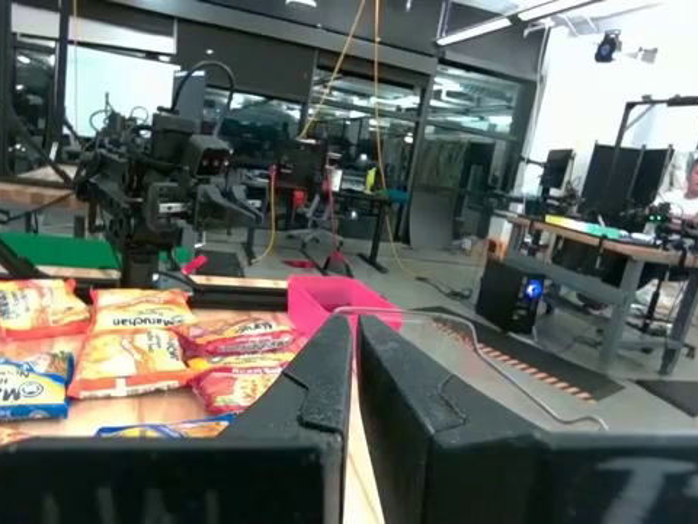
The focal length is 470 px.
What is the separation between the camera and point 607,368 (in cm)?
320.1

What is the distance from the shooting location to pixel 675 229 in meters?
3.105

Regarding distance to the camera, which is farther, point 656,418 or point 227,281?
point 656,418

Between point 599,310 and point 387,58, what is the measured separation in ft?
10.456

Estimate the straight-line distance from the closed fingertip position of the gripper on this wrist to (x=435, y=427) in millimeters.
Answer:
50

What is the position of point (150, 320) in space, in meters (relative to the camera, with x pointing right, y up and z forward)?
(-0.261, -0.077, 0.608)

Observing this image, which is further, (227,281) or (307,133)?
(307,133)

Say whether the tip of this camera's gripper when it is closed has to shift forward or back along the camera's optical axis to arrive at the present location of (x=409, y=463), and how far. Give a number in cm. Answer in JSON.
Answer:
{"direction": "back", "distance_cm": 4.1}

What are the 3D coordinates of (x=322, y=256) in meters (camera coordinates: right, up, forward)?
(-0.282, 0.053, 4.845)

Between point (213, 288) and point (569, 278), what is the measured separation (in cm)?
315.3

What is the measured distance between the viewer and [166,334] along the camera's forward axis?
552 mm

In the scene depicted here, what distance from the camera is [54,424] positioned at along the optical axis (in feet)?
1.327

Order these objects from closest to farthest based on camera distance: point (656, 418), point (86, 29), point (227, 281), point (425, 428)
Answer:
point (425, 428) → point (227, 281) → point (656, 418) → point (86, 29)

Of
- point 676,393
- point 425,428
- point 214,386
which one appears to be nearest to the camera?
point 425,428

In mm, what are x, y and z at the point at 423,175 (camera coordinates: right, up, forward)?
(840, 984, 5465)

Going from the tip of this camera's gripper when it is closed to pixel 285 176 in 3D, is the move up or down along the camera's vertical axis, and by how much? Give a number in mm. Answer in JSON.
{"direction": "up", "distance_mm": 759}

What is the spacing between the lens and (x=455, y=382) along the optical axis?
74 mm

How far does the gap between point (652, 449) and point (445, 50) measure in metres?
5.772

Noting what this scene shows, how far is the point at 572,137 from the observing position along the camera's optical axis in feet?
16.580

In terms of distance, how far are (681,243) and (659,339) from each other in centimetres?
72.5

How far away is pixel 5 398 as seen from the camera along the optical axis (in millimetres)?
389

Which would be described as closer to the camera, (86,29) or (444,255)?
(86,29)

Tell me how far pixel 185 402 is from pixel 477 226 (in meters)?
5.670

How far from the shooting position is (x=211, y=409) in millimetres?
445

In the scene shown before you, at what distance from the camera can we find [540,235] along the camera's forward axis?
155.27 inches

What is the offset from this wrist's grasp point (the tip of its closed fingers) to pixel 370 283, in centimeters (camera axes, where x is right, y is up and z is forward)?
(17.8, -17.0, 418.3)

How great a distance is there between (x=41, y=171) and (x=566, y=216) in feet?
11.576
